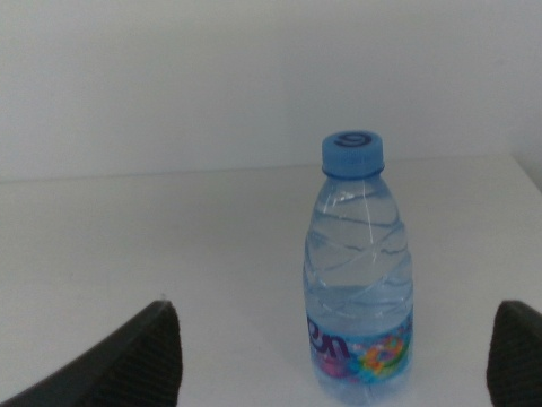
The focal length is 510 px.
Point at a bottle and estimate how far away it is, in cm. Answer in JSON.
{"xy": [357, 265], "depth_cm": 26.8}
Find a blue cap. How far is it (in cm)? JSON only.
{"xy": [351, 147], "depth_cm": 24.8}
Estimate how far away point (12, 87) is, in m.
0.618
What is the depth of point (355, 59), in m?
0.586
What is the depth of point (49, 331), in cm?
39.5
